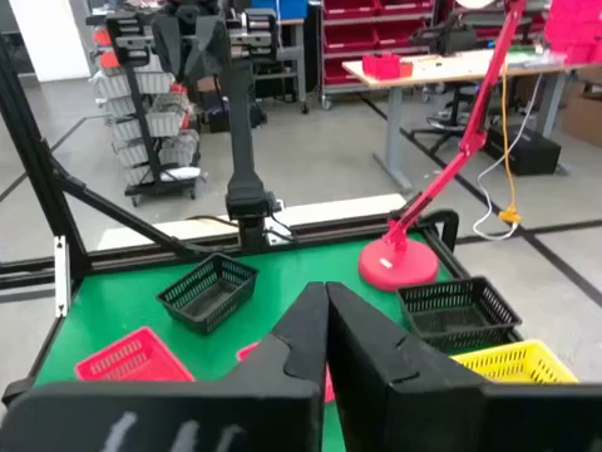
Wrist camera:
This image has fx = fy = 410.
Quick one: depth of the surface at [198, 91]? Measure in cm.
The depth is 354.8 centimetres.
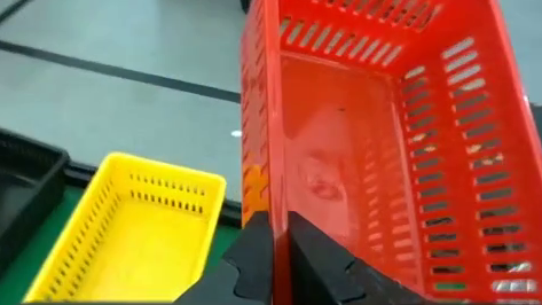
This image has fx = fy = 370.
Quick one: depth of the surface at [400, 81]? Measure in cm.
The depth is 20.3 centimetres.
